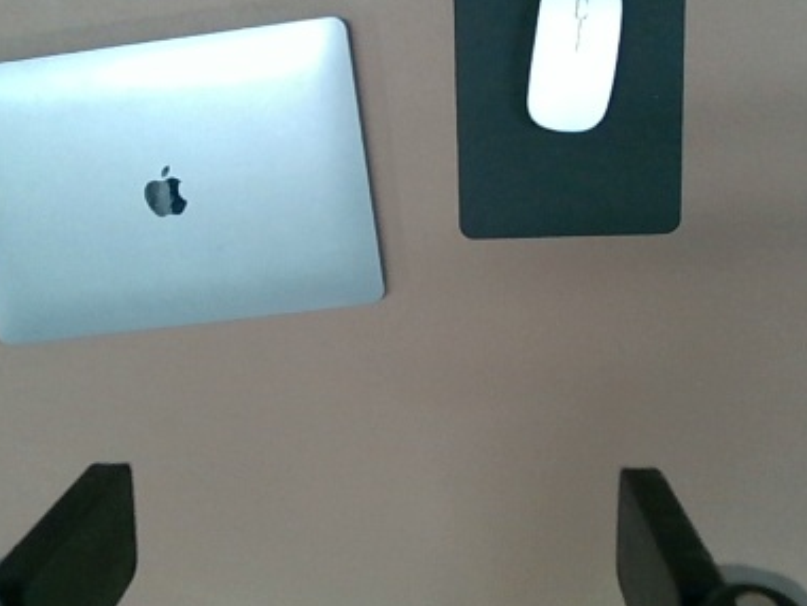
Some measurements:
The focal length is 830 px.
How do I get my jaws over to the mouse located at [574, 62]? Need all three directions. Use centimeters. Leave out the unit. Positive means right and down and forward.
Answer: 11.1, -12.0, 41.7
